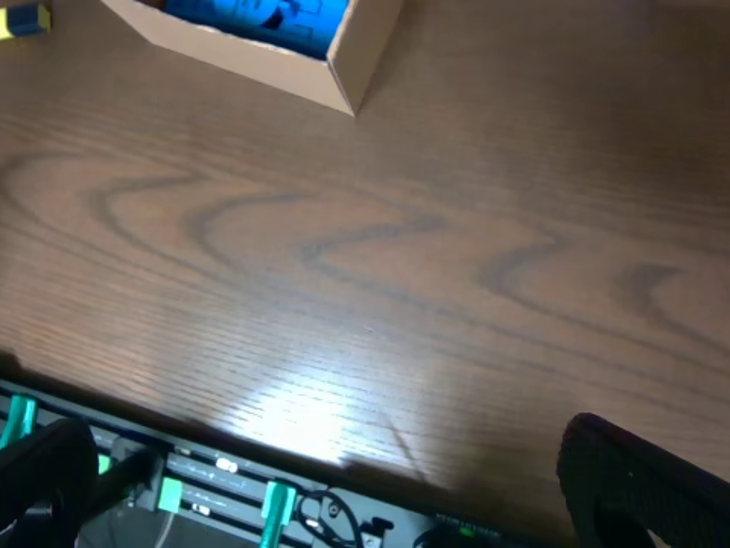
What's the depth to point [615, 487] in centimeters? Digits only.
8
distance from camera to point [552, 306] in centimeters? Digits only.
36
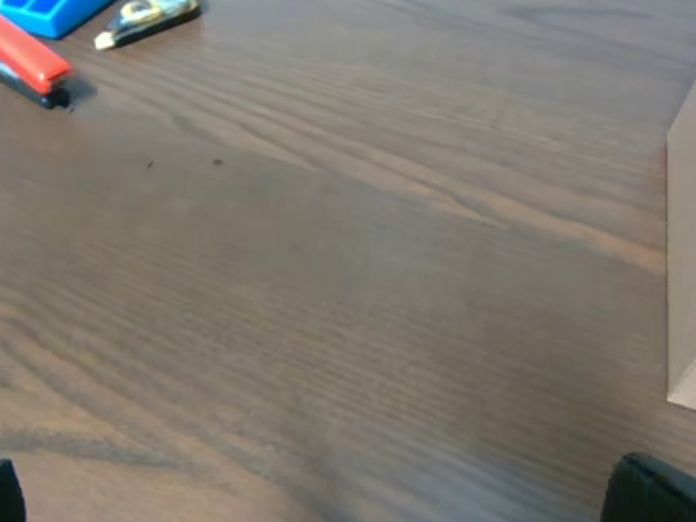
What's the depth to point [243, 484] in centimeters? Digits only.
22
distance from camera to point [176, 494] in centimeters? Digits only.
22
